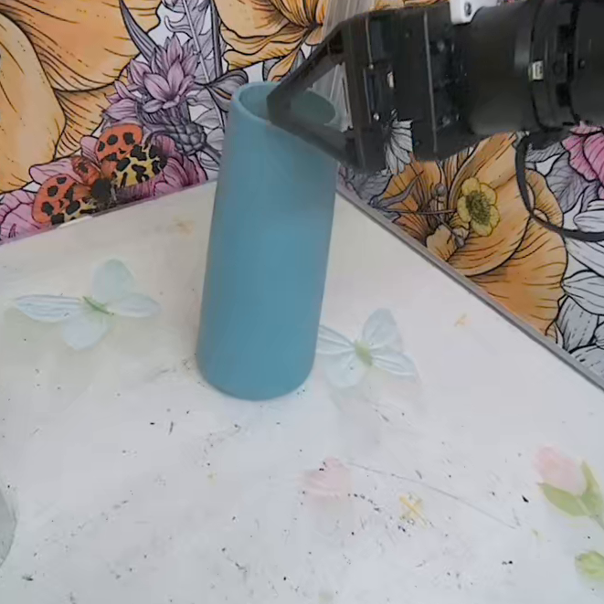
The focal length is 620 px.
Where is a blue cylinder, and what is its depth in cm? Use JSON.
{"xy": [277, 176], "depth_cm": 38.8}
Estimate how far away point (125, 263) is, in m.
0.592
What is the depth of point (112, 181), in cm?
66.1
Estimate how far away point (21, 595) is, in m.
0.364
